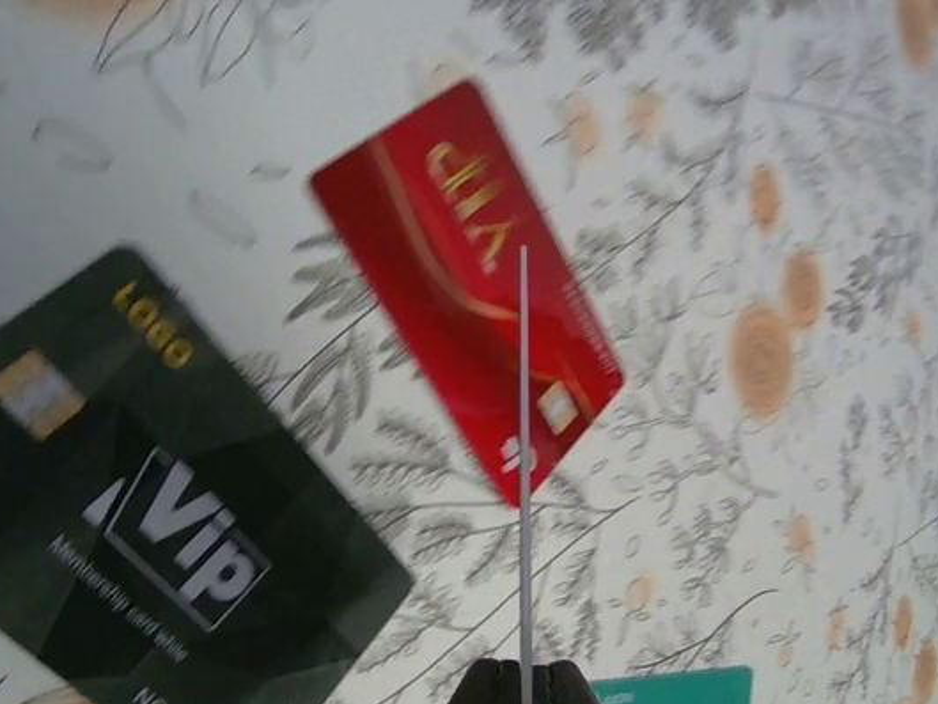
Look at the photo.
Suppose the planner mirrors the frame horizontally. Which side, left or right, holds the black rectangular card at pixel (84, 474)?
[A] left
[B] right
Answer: B
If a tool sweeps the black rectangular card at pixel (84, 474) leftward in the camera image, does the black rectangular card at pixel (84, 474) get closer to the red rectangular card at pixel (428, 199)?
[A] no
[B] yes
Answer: A
